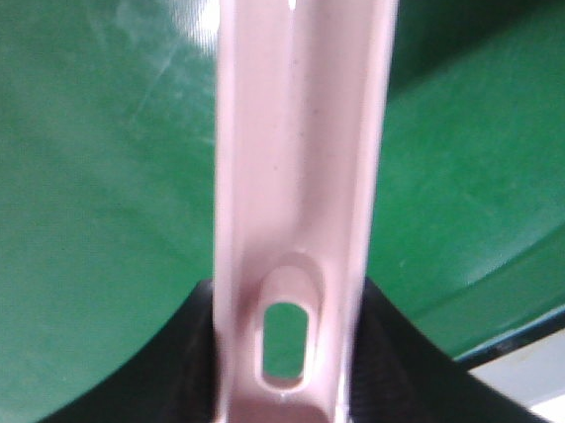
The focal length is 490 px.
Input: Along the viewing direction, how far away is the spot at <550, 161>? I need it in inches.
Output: 7.7 in
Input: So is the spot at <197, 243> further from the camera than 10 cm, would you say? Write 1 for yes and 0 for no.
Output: 1
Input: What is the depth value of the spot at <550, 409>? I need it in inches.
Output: 9.6 in
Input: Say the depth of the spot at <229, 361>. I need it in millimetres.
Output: 81 mm
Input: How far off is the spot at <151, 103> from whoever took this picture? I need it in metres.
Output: 0.205 m
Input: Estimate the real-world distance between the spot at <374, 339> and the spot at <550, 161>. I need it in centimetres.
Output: 14.3 cm
